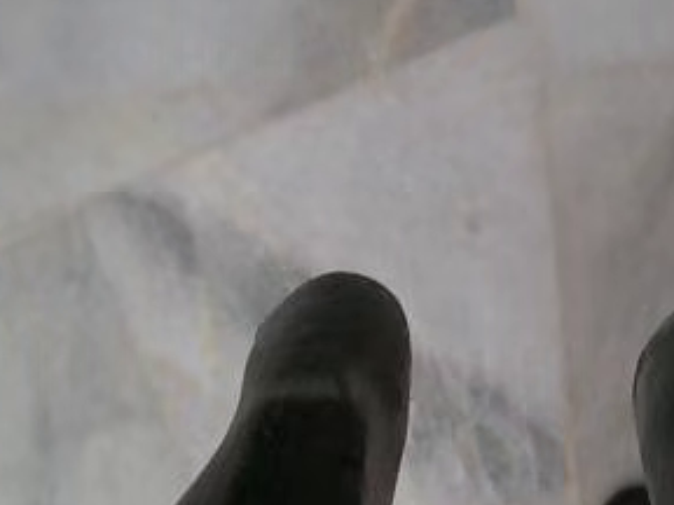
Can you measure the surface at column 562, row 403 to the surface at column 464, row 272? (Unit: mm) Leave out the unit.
116
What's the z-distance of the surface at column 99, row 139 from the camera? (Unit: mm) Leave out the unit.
756
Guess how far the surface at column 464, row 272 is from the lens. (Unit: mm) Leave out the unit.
673
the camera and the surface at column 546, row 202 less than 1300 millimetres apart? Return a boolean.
true
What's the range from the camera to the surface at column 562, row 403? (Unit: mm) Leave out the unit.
642
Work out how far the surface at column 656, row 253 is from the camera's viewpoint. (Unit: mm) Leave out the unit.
645
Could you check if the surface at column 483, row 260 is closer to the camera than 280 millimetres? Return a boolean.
false
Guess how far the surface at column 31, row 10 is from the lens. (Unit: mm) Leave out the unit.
790
